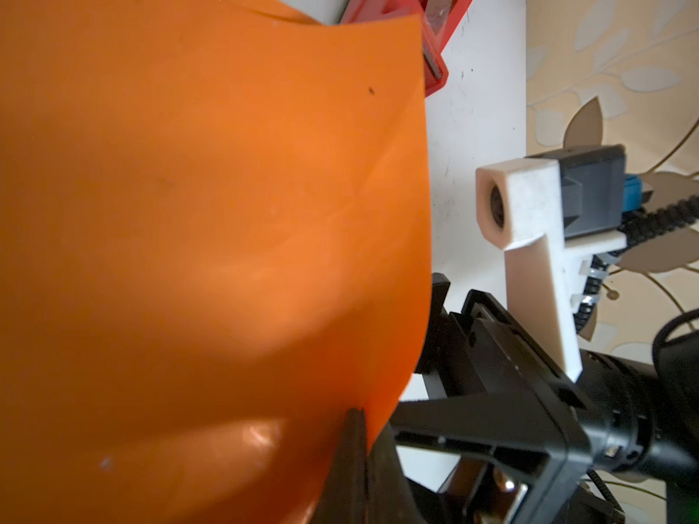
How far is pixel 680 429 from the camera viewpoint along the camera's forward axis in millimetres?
129

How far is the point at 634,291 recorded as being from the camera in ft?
1.523

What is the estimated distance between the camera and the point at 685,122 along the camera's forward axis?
39.6cm

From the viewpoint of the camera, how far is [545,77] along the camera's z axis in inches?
20.16

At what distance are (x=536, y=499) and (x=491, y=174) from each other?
11.2 cm

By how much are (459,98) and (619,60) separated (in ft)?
1.156

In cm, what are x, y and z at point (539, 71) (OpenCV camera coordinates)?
(35.2, -32.9, 51.6)

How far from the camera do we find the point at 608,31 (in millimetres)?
442

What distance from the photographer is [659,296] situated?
443 millimetres

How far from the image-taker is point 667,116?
408 mm

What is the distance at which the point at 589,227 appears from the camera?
11.7 centimetres

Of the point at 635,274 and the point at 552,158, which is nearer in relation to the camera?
the point at 552,158

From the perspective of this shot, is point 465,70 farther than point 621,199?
Yes

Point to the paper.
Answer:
(176, 227)

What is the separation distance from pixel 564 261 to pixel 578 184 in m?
0.030

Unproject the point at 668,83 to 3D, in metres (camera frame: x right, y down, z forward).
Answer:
(0.477, -0.249, 0.404)

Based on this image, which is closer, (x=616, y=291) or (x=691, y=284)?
(x=691, y=284)

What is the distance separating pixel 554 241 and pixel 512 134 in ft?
1.353
